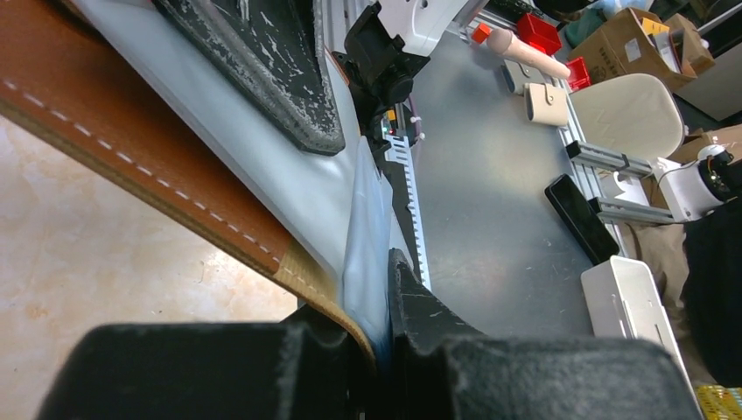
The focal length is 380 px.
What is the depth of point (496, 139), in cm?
66.1
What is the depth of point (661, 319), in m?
0.560
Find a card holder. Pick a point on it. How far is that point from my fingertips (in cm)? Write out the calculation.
Where the fingertips would meet: pixel (377, 259), depth ≈ 14.9 cm
Card holder: pixel (547, 111), depth ≈ 73.5 cm
Forward = object depth - fingertip depth = 73.5 - 14.9 = 58.6 cm
Right of the fingertips ≈ 33.2 cm
Down from the fingertips ≈ -21.2 cm
Straight-line distance = √(forward² + right² + down²) = √(58.6² + 33.2² + (-21.2)²) = 70.6 cm
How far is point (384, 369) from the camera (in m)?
0.082
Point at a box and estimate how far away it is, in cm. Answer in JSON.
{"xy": [617, 50], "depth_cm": 272.2}
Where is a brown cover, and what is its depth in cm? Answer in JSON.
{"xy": [78, 98], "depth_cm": 5.8}
